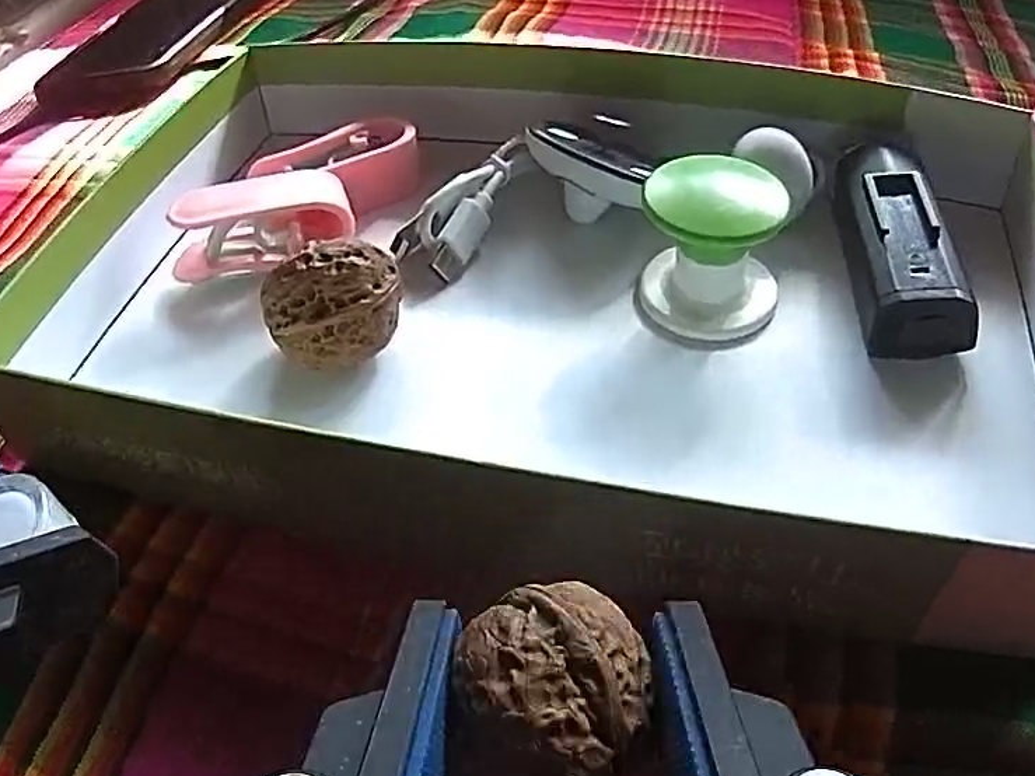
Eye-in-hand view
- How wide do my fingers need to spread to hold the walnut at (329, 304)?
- It measures about 1.2 inches.
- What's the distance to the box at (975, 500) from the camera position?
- About 6.4 inches from the camera.
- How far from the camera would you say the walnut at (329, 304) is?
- About 7.1 inches from the camera.
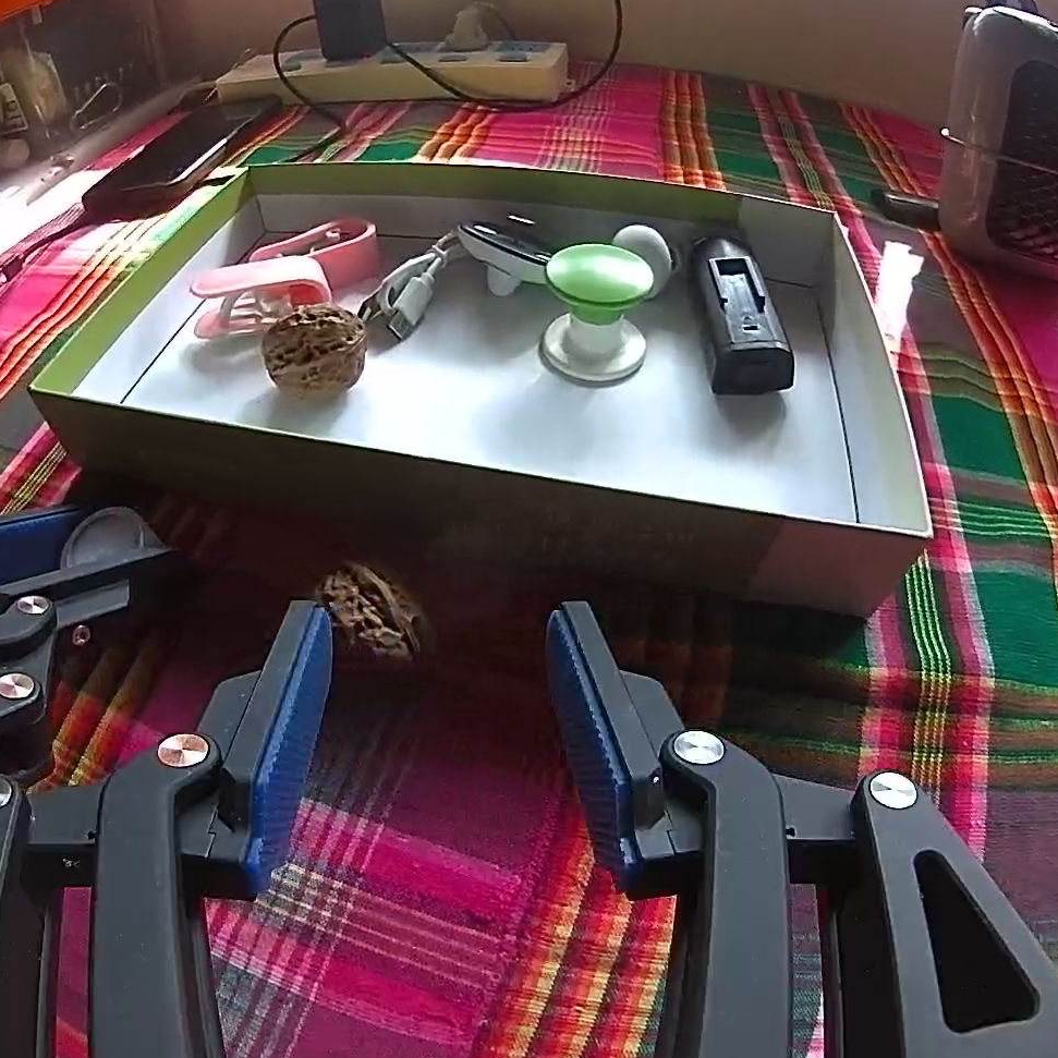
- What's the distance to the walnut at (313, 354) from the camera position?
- About 7.6 inches from the camera.
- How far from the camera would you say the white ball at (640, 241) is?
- About 8.4 inches from the camera.
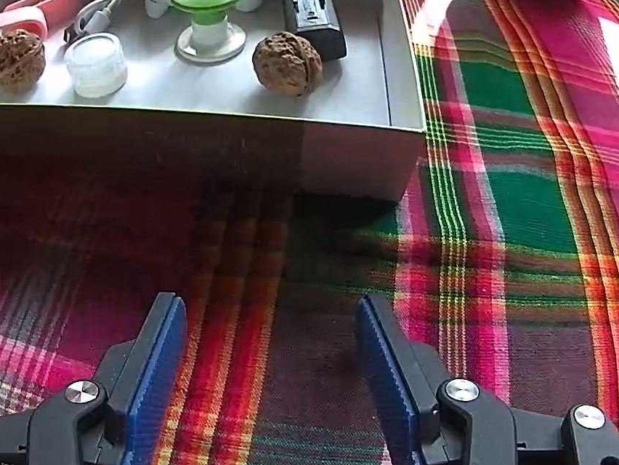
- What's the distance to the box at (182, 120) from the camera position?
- About 5.3 inches from the camera.
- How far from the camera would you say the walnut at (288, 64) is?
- About 6.6 inches from the camera.
